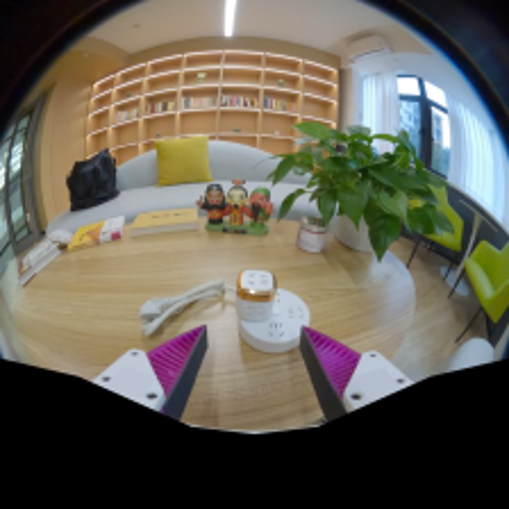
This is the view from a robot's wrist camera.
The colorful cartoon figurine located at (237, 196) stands 12.8 centimetres high.
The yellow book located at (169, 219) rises 2.6 centimetres from the table.
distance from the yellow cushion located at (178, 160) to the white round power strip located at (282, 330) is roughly 132.4 centimetres
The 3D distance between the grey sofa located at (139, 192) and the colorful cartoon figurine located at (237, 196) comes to 96.5 centimetres.
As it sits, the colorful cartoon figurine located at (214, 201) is 11.2 centimetres tall.
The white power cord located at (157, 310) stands 3.3 centimetres high.
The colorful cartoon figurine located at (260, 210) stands 10.8 centimetres high.
